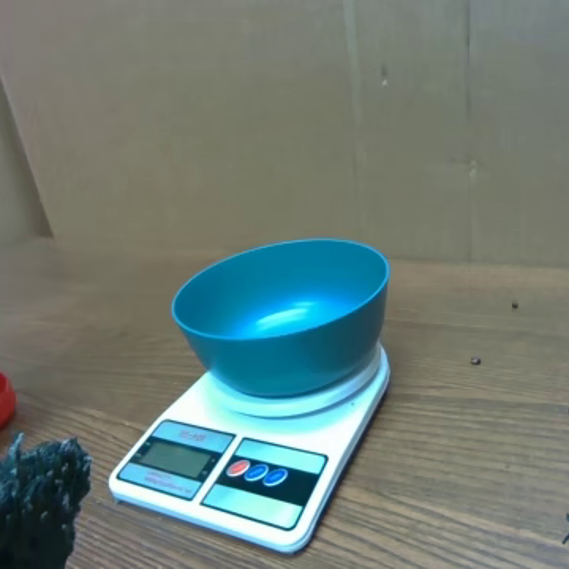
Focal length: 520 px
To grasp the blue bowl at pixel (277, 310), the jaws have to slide left.
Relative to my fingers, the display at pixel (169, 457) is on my left.
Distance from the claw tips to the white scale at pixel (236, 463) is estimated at two hundred seventy-two millimetres.
